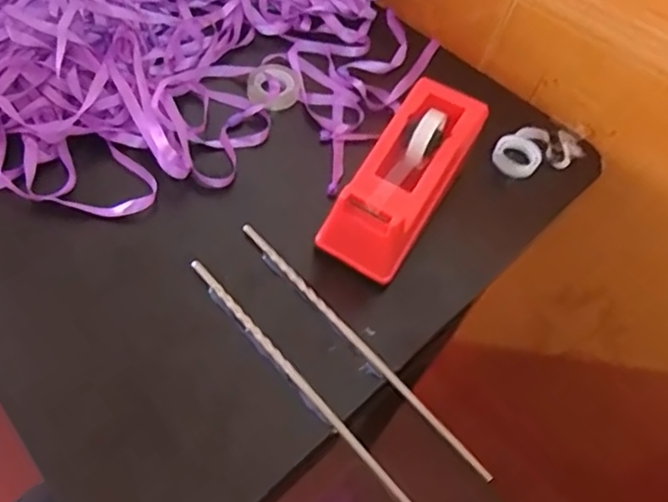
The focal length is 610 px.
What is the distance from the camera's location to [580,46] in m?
0.567

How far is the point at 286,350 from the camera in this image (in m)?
0.422

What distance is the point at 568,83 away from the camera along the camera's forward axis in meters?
0.595

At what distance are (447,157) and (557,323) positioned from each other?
42.6cm

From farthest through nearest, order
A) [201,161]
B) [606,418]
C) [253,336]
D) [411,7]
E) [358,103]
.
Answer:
[606,418] > [411,7] > [358,103] > [201,161] > [253,336]

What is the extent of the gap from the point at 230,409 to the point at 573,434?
67.5cm

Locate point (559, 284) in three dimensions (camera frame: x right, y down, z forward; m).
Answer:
(0.255, 0.033, 0.769)

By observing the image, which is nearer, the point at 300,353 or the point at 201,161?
the point at 300,353

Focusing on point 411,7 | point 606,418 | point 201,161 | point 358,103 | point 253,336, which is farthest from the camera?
point 606,418

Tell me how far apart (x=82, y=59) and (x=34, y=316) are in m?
0.236

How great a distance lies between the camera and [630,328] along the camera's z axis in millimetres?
744

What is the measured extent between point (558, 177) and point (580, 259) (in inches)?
8.43

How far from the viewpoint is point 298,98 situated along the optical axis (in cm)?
54.9

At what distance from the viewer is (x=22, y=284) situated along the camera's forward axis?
43.0cm

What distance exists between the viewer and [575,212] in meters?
0.697

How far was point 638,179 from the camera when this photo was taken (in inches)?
24.88

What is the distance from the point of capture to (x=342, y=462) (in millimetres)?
950

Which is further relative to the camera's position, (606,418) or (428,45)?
(606,418)

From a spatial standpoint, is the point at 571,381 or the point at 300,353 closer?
the point at 300,353

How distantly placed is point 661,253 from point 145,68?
53.7cm

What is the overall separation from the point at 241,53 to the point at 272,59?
0.136 feet

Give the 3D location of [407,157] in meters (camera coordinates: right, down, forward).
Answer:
(0.051, -0.070, 0.451)

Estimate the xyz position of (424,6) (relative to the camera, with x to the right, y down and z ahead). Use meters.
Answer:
(0.097, -0.268, 0.661)
